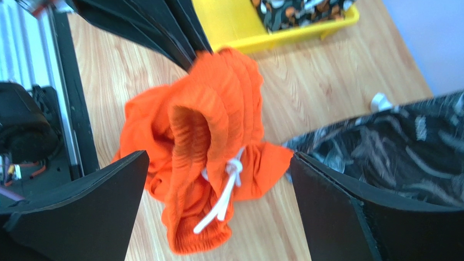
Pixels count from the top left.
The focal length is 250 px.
Would the black patterned garment at 398,147 be cut away before the middle if you cropped the photo bit by bit from its left side? no
Which half of the photo, right or left, would you crop off to get rid of the part of the black patterned garment at 398,147? right
